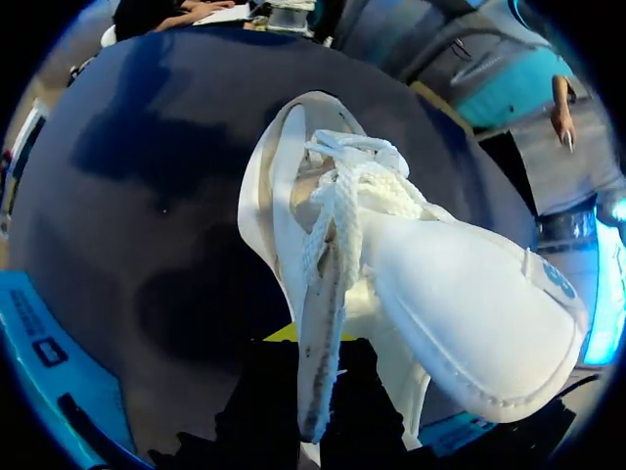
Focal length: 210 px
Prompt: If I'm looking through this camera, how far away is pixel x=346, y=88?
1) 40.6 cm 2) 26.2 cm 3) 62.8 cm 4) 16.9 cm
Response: 2) 26.2 cm

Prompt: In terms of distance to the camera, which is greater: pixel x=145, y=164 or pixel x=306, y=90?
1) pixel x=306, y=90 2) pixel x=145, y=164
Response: 1) pixel x=306, y=90

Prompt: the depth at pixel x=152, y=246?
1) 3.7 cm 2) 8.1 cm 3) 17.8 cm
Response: 3) 17.8 cm

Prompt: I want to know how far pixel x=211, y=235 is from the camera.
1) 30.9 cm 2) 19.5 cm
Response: 2) 19.5 cm

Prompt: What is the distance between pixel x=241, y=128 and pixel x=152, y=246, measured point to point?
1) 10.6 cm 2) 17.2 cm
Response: 2) 17.2 cm

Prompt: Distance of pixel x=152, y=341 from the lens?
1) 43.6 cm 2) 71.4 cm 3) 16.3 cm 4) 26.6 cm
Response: 3) 16.3 cm

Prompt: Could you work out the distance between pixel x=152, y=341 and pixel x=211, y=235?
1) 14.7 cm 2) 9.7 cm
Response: 1) 14.7 cm

